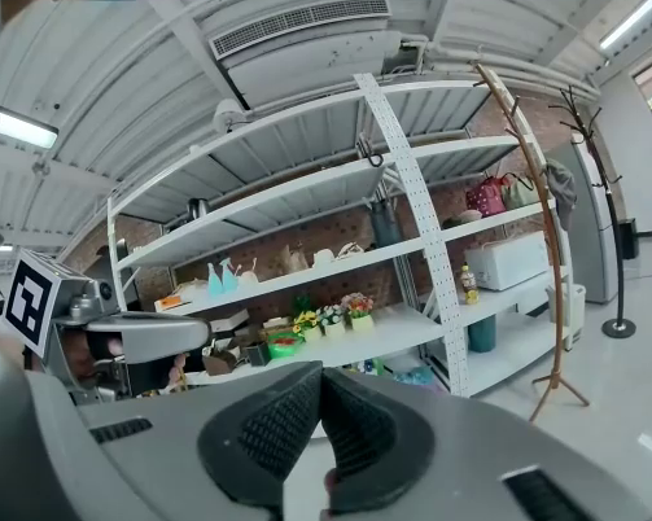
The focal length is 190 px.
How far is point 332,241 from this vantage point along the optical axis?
59.93 inches

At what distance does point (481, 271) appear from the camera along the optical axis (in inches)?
39.42

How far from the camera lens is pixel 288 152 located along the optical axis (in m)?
1.273

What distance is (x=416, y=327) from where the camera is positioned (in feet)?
2.958

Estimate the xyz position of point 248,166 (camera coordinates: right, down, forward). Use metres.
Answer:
(-0.552, -0.674, 1.286)

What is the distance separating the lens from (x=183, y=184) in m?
1.176

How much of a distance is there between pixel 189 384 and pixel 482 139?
86.01 inches

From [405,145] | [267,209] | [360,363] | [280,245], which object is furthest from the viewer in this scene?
[280,245]

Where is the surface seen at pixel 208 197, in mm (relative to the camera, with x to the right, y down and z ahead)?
(-995, -541, 1493)

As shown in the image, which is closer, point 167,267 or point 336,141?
point 336,141

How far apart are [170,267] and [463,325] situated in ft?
7.556

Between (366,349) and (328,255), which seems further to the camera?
(328,255)

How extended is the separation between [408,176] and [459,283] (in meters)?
1.006

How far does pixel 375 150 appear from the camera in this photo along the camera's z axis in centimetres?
146.0

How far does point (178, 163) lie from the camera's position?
947mm

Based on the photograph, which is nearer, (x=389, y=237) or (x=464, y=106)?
(x=389, y=237)

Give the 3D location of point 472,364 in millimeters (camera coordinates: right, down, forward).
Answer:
(914, 640, 957)

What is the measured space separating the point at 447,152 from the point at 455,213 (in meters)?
0.772

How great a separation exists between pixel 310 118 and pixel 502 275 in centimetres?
138.3

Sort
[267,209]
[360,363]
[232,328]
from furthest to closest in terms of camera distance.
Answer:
[232,328]
[267,209]
[360,363]

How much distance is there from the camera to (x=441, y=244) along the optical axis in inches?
32.27

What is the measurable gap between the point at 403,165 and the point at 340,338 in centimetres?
96.2

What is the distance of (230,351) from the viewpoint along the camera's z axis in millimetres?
1006
